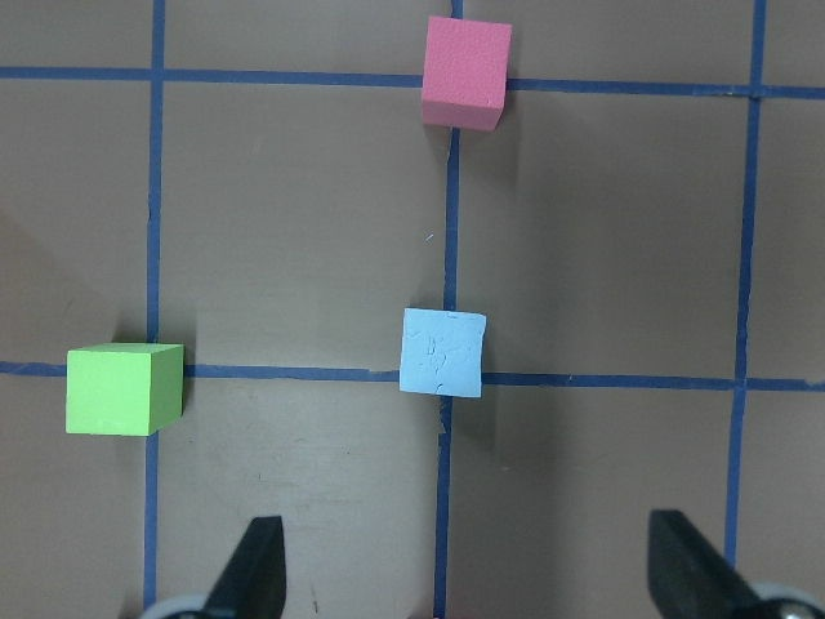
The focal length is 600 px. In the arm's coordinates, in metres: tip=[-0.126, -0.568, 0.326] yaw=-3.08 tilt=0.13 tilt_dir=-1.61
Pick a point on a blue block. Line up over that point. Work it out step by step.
Blue block: pixel (442, 341)
Spot straight below the gripper: (432, 397)
Gap right in the image ~ 0.009 m
Gap up in the image ~ 0.041 m
Image right, in the arm's axes = (cos(yaw), sin(yaw)) = (cos(-3.08), sin(-3.08)) = (-0.998, -0.062)
Image up, in the arm's axes = (-sin(yaw), cos(yaw)) = (0.062, -0.998)
Move = gap right * image right + gap up * image up = 0.009 * (-0.998, -0.062) + 0.041 * (0.062, -0.998) = (-0.006, -0.041) m
New position = tip + move = (-0.126, -0.568) + (-0.006, -0.041) = (-0.132, -0.609) m
Length of the move = sqrt((-0.006)**2 + (-0.041)**2) = 0.041 m
Lined up before moving (within 0.02 m)? 0.041 >= 0.02, so no
